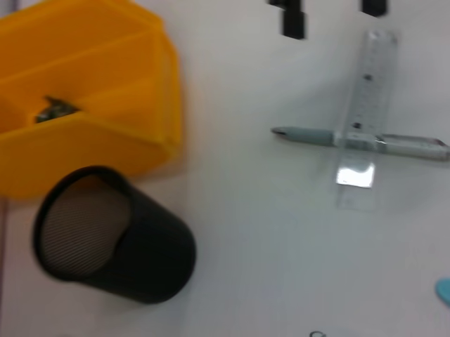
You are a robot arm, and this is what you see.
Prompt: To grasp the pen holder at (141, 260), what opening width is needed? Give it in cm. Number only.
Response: 7.4

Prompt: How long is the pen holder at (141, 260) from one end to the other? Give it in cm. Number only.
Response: 12.7

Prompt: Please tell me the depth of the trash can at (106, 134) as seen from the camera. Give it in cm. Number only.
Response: 33.5

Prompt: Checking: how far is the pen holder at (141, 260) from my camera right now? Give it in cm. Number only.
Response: 29.7

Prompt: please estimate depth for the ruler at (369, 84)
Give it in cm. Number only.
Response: 36.3

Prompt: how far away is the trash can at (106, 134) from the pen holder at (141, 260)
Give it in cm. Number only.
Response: 10.5

